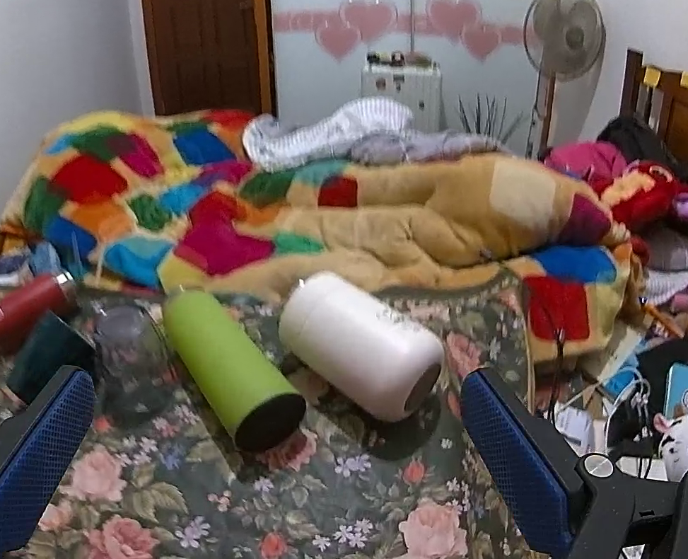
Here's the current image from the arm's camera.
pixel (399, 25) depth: 72.6 inches
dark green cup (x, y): (47, 356)
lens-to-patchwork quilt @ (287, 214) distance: 31.5 inches
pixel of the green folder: Not visible
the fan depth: 54.4 inches
